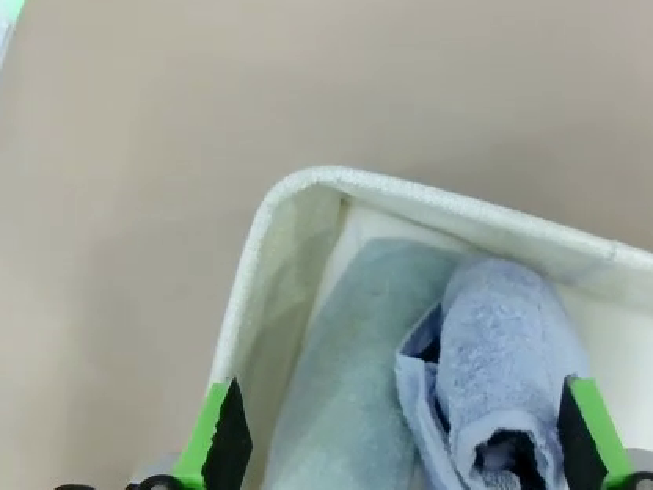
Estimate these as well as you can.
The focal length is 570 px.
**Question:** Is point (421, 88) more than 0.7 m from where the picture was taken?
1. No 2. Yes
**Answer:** 1

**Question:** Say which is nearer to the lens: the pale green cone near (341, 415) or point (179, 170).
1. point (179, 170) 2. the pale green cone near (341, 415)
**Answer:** 2

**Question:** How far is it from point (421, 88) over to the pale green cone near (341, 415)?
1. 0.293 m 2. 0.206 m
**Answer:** 2

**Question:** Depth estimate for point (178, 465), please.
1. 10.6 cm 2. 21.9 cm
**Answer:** 1

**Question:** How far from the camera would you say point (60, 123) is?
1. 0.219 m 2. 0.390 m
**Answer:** 2

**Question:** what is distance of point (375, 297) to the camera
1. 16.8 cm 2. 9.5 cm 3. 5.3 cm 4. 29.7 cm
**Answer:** 4

